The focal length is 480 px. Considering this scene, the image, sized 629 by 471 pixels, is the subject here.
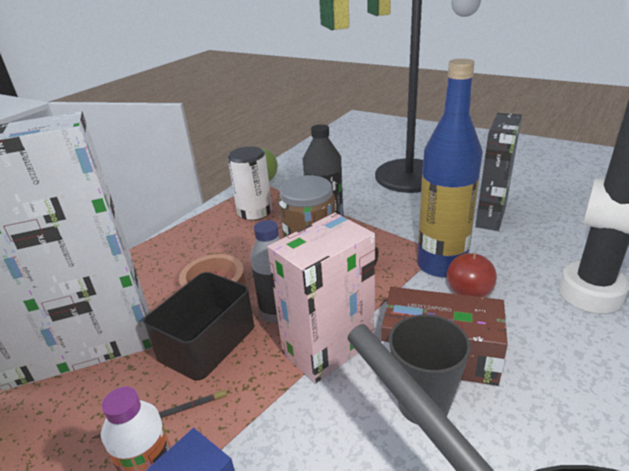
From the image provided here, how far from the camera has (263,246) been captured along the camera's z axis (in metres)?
0.600

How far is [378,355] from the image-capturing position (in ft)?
1.366

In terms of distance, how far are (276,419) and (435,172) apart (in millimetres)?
364

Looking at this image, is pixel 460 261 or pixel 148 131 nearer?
pixel 460 261

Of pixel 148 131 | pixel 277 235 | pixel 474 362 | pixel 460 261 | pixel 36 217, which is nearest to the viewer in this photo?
pixel 36 217

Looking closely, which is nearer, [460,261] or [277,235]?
[277,235]

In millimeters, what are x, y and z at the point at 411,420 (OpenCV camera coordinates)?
(103, 197, 514)

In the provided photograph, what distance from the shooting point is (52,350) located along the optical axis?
0.581 meters

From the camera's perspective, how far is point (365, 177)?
3.325 ft

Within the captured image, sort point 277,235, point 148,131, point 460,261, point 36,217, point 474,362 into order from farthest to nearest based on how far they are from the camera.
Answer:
1. point 148,131
2. point 460,261
3. point 277,235
4. point 474,362
5. point 36,217

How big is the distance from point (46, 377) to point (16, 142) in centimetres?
30.4

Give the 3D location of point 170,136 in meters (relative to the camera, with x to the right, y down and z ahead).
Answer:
(-0.432, -0.296, 1.445)

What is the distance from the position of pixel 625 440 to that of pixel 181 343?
1.559ft

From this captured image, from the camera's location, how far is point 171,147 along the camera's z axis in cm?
146.5

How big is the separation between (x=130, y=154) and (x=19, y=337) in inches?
41.38

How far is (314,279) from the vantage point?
488 millimetres

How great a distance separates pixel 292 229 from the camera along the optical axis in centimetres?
73.9

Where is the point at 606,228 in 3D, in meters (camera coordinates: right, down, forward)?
(0.355, -0.009, 0.585)

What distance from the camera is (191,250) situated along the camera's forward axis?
2.689ft

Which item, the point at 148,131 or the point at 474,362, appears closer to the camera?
the point at 474,362

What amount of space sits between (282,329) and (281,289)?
0.224 feet

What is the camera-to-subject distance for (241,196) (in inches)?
33.86

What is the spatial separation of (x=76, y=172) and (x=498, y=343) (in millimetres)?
472
